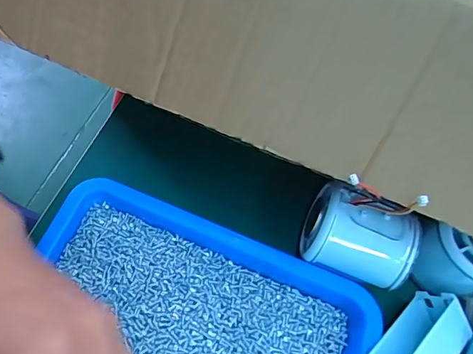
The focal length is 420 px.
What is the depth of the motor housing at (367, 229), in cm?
27.5
